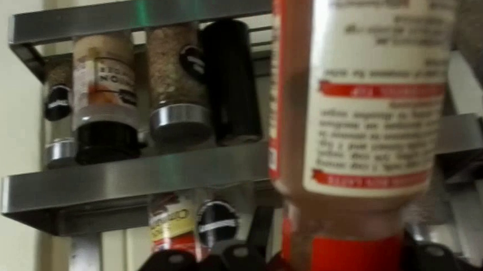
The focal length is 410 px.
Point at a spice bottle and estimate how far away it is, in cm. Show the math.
Location: (103, 57)
Edge pixels: (75, 99), (136, 96)
Span in pixels = √((136 - 75)² + (99 - 96)²) = 61 px
Real span ≈ 4.1 cm
Depth = focal length · real span / span in pixels = 410 · 4.1 / 61 = 27.6 cm
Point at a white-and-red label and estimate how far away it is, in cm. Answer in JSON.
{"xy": [381, 26], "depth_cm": 8.9}
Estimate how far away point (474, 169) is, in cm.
29.5
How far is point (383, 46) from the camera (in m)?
0.090
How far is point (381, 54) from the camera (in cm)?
9.0
